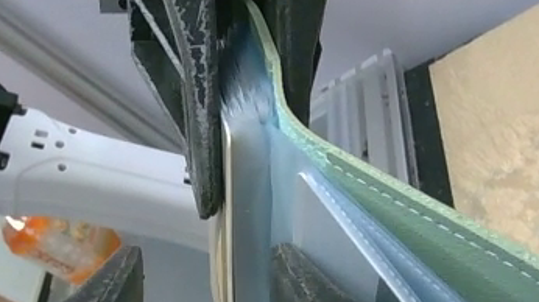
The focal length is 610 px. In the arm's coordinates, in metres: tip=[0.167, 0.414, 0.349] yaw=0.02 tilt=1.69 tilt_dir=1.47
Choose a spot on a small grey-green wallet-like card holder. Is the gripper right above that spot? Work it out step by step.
Small grey-green wallet-like card holder: at (454, 284)
Where the gripper would land: (235, 272)
Error right in the picture ≈ 0.049 m
Error up in the picture ≈ -0.031 m
Picture right, in the arm's axes = (cos(yaw), sin(yaw)) = (cos(0.02), sin(0.02)) = (1.000, 0.020)
Picture up, in the arm's axes = (-sin(yaw), cos(yaw)) = (-0.020, 1.000)
Move = error right × picture right + error up × picture up = 0.049 × (1.000, 0.020) + (-0.031) × (-0.020, 1.000) = (0.050, -0.030) m
Target = tip + move = (0.167, 0.414) + (0.050, -0.030) = (0.217, 0.384) m
Distance to move = √(0.050² + (-0.030)²) = 0.058 m
Lined up (within 0.02 m)? 0.058 ≥ 0.02, so no
